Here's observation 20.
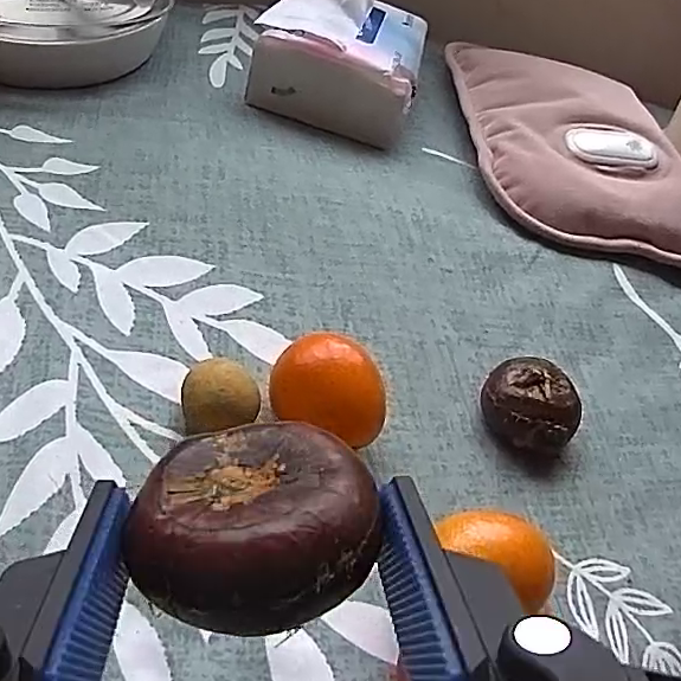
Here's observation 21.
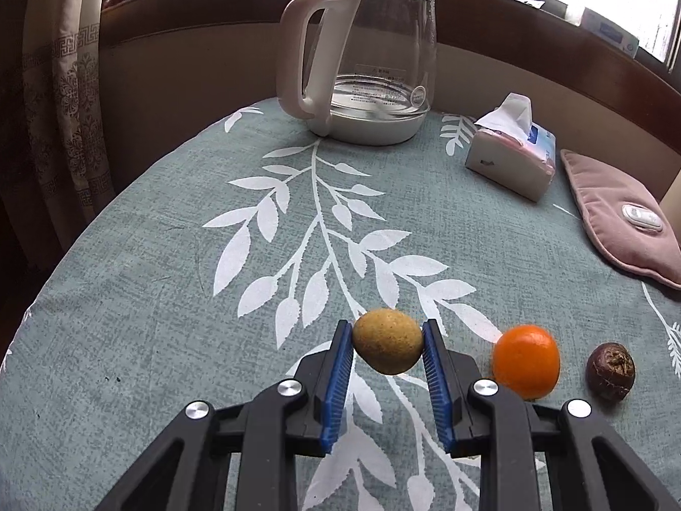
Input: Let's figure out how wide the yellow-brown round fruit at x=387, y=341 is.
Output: Around 2.8 cm
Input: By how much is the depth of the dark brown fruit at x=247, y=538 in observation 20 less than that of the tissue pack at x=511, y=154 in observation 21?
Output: 18.8 cm
